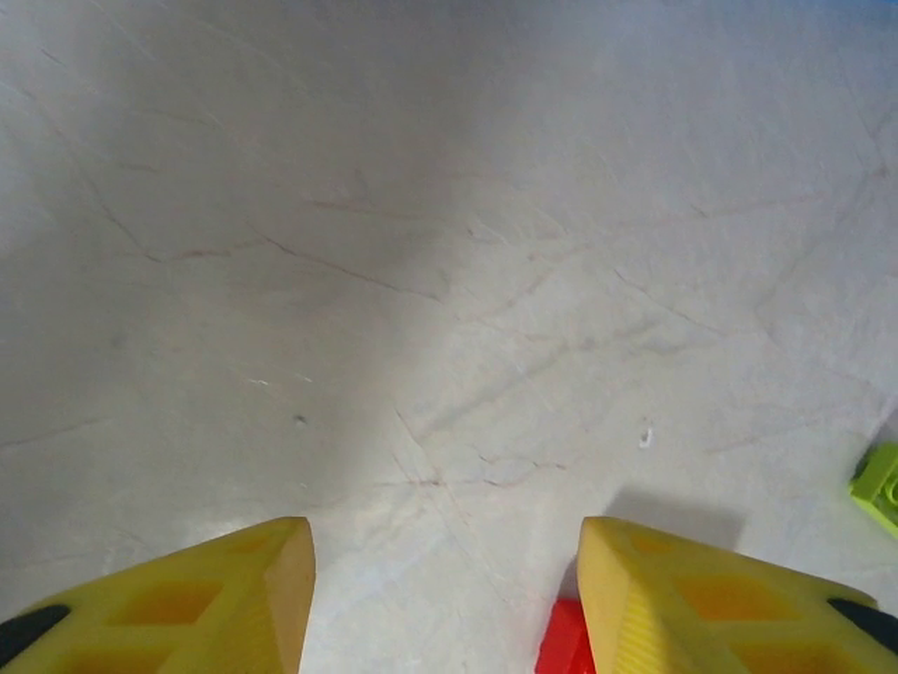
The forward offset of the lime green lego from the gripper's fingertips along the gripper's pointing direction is 12.4cm.
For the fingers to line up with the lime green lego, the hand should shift 19.6cm to the right.
